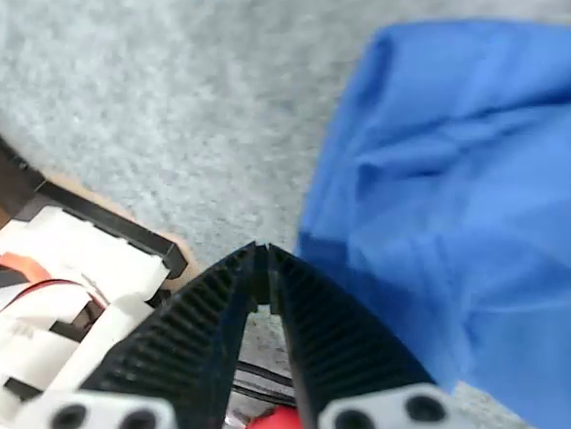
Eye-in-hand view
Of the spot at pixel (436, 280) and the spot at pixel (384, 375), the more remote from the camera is the spot at pixel (436, 280).
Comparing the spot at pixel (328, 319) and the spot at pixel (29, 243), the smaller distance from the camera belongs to the spot at pixel (328, 319).
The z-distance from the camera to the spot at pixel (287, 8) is 8.6 cm.
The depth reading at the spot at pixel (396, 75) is 8.7 cm.
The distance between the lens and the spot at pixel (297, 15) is 8.6 cm.
